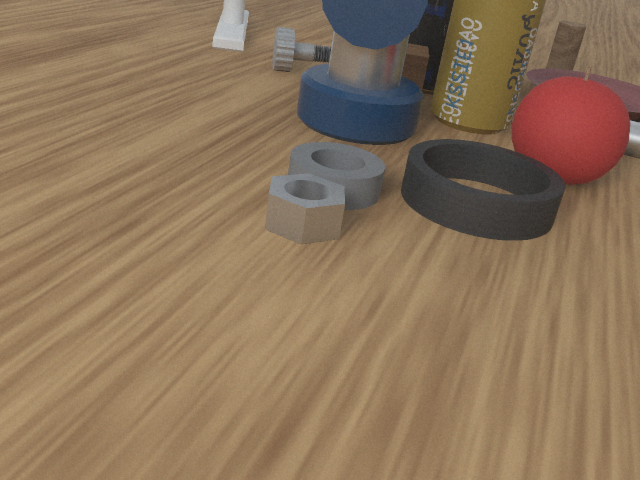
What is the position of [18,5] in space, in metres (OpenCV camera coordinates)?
(-0.314, -0.244, 0.718)

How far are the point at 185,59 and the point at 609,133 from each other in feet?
1.216

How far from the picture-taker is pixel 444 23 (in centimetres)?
60.1

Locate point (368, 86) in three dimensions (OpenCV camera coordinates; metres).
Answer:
(0.034, -0.108, 0.485)

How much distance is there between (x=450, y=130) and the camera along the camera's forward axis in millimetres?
546

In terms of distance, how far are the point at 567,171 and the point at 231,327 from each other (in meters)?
0.271

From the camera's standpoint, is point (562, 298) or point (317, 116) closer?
point (562, 298)

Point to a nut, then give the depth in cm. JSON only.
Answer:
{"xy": [303, 213], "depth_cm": 33.6}

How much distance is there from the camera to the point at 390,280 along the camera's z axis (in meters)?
0.325

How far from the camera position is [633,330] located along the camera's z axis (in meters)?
0.316

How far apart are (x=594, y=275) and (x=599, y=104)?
13.0 cm

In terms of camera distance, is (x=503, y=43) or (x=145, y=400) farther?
(x=503, y=43)

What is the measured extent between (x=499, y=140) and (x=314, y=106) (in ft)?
0.510

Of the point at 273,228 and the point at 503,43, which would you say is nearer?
the point at 273,228

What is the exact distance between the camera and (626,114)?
1.451 feet

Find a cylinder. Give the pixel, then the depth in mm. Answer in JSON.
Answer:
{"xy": [566, 45], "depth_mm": 776}

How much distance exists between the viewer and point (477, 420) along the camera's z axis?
246 mm

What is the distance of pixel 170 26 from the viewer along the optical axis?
2.399 feet

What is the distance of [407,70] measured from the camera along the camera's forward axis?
22.44 inches
